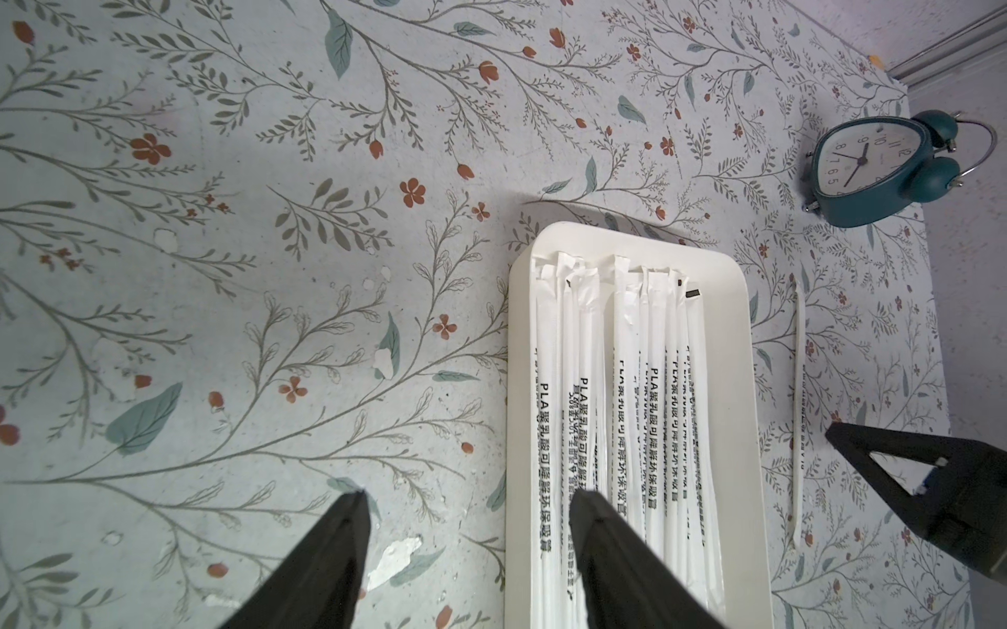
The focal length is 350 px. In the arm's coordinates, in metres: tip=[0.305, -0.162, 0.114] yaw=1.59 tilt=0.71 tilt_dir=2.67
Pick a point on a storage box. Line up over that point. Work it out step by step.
Storage box: at (517, 381)
Going straight down, the gripper lands at: (410, 435)
Error right in the image ≈ 0.062 m
Error up in the image ≈ 0.027 m
Image right, in the arm's axes = (cos(yaw), sin(yaw)) = (cos(1.59), sin(1.59)) = (-0.019, 1.000)
Image up, in the arm's axes = (-sin(yaw), cos(yaw)) = (-1.000, -0.019)
Move = error right × image right + error up × image up = 0.062 × (-0.019, 1.000) + 0.027 × (-1.000, -0.019) = (-0.028, 0.061) m
New position = tip + move = (0.305, -0.162) + (-0.028, 0.061) = (0.277, -0.101) m
Distance to move = √((-0.028)² + 0.061²) = 0.067 m
Already lined up (within 0.02 m)? 0.067 ≥ 0.02, so no
